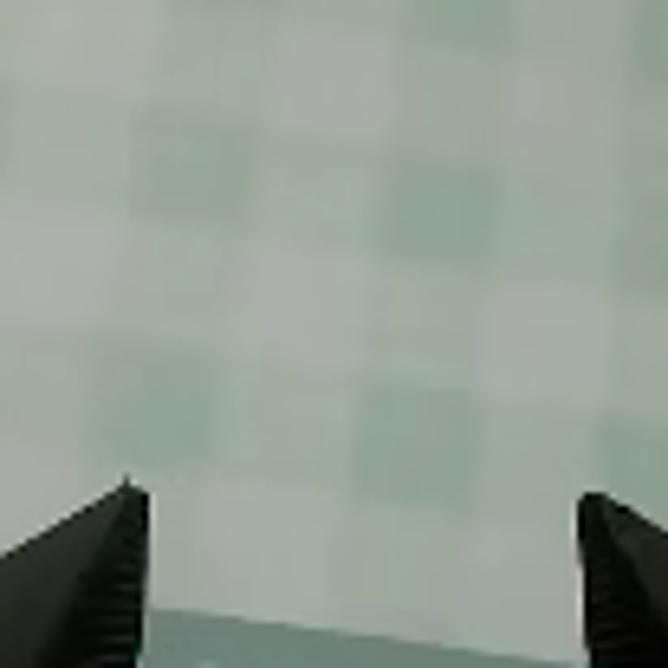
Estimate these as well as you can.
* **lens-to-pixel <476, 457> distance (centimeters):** 46.8
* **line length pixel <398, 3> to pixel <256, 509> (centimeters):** 17.8
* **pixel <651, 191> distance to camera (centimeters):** 50.4
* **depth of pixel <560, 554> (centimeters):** 46.1
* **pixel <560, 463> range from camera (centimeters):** 47.0
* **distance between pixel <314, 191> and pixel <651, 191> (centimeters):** 11.0
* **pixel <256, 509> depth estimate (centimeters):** 45.6
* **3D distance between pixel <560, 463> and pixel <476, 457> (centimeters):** 2.6
